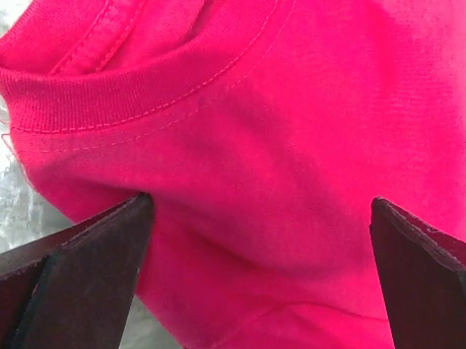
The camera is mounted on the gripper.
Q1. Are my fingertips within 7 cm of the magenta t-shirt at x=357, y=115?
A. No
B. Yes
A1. B

